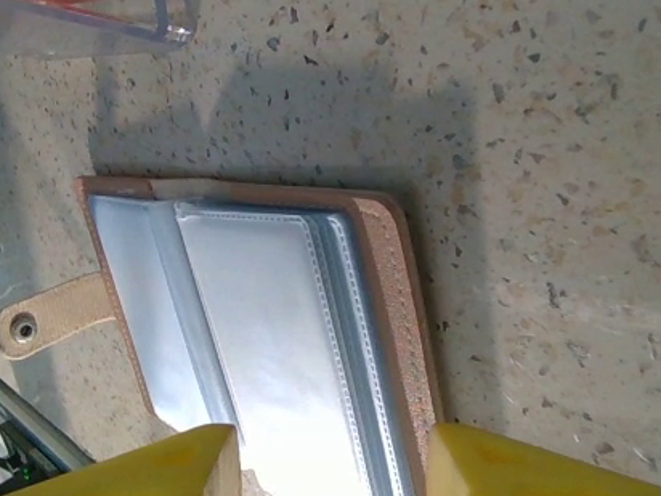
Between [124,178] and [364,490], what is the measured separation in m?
0.123

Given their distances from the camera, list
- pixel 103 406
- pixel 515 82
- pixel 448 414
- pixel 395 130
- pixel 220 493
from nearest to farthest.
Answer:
1. pixel 220 493
2. pixel 515 82
3. pixel 395 130
4. pixel 448 414
5. pixel 103 406

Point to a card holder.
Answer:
[273, 328]

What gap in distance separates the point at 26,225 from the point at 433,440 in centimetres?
29.3

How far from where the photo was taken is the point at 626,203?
0.321 feet

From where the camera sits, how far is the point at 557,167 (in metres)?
0.103

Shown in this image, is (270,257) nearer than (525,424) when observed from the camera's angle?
No

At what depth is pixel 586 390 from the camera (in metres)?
0.117

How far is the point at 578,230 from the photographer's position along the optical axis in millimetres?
105

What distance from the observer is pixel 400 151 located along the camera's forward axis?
126 mm

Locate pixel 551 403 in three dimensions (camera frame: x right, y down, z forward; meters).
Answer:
(0.043, 0.030, 0.124)

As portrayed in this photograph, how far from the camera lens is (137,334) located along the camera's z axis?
0.786ft

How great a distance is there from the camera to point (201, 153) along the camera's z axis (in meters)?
0.178

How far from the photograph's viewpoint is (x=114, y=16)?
166 mm

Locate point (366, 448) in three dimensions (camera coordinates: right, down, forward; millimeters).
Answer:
(9, 49, 155)

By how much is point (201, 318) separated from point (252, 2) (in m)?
0.097

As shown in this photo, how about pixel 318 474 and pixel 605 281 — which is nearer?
pixel 605 281

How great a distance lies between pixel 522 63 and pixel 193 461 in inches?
3.04
